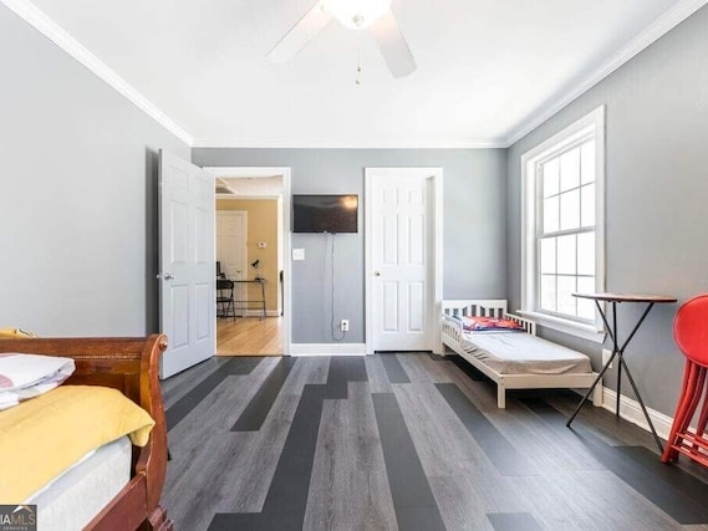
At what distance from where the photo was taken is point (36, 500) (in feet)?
2.64

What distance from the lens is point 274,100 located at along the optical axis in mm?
2833

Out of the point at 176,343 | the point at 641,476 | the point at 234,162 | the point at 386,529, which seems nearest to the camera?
the point at 386,529

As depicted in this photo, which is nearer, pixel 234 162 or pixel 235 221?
pixel 234 162

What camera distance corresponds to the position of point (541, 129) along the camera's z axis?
3.14 meters

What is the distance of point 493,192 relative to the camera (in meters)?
3.81

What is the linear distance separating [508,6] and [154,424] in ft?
8.36

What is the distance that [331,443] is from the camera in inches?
75.8

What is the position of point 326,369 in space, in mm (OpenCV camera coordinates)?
(-266, 1017, 3265)

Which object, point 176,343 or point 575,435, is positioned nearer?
point 575,435

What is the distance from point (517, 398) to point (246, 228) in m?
6.07

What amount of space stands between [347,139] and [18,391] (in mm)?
3361

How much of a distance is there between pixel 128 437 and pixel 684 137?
2.96 metres

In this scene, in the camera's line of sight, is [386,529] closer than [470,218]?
Yes

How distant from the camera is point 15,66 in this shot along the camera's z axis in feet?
5.89

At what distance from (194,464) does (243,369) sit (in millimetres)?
1580

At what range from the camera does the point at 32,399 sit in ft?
3.25

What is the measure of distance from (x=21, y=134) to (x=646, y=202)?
11.9 feet

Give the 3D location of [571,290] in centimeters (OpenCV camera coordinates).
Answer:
(187, 21, 287)

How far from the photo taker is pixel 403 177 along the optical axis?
12.6 ft

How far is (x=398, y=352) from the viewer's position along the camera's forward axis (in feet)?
12.7

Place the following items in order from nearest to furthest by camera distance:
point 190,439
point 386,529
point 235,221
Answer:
point 386,529 → point 190,439 → point 235,221

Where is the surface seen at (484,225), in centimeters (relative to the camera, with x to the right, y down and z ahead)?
(148, -45, 381)
